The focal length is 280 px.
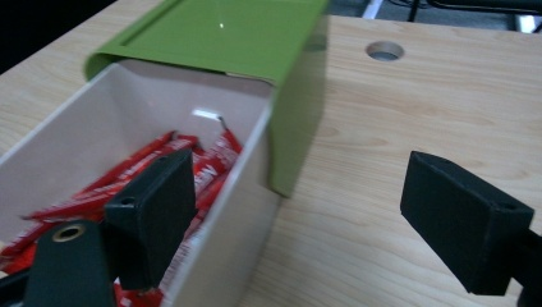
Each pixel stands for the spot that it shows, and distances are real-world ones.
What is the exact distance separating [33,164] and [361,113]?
287 mm

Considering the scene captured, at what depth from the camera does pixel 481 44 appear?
1.197ft

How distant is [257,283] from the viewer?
207 mm

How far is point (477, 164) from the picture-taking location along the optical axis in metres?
0.25

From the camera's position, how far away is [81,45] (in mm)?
471

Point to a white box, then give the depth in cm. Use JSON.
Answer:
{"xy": [223, 230], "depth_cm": 13.3}

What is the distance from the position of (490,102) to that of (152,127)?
34.7 cm

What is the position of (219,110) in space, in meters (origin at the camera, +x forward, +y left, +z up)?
(0.205, 0.037, 0.032)

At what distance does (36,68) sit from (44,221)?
0.40 metres

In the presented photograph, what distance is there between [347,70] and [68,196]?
32.1cm

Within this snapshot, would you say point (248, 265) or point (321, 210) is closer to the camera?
point (248, 265)

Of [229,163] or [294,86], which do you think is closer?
[294,86]

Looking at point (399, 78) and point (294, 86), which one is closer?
point (294, 86)

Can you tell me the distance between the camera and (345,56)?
0.38 m

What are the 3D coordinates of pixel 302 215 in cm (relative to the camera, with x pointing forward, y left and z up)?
(23.8, -2.8, -5.3)

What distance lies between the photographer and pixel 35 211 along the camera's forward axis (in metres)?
0.17

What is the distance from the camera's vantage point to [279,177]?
0.621 ft

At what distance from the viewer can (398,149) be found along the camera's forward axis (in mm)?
272
